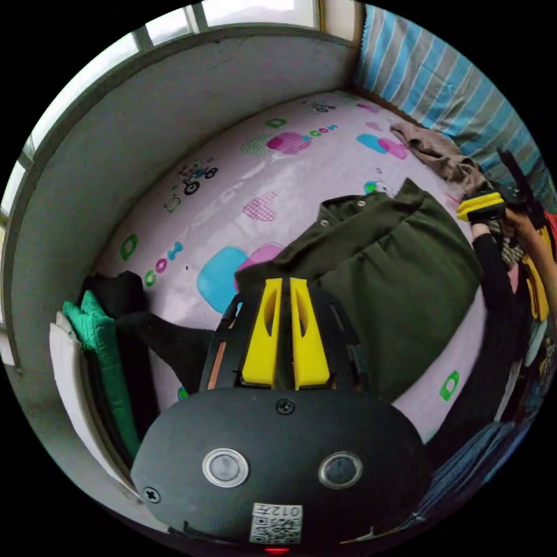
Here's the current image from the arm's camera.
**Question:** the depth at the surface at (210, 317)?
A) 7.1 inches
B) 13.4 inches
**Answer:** B

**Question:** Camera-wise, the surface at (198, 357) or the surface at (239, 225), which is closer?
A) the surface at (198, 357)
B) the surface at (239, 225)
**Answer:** A

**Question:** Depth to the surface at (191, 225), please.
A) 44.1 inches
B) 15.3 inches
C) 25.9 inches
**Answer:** B

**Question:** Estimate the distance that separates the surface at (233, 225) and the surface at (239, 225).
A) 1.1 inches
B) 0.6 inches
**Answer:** B

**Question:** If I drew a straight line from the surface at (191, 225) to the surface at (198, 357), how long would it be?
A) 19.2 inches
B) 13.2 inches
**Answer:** B

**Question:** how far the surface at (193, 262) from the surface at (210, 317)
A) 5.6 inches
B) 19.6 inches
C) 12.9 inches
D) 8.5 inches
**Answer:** A

